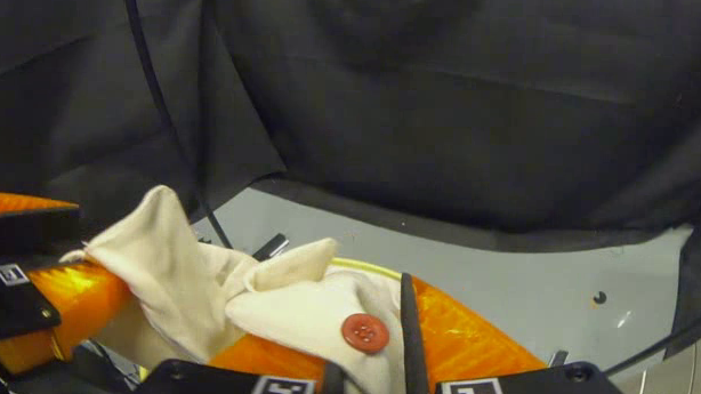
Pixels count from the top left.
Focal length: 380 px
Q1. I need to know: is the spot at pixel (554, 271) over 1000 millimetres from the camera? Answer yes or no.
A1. no

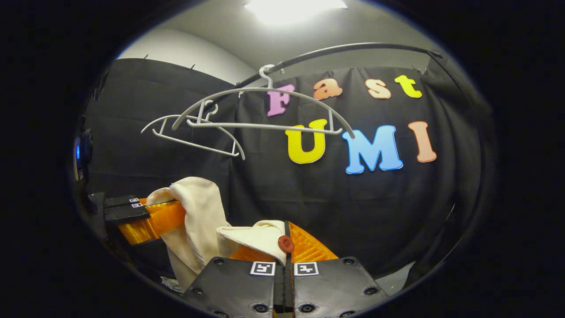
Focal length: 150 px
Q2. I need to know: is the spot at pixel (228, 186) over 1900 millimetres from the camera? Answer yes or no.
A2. no

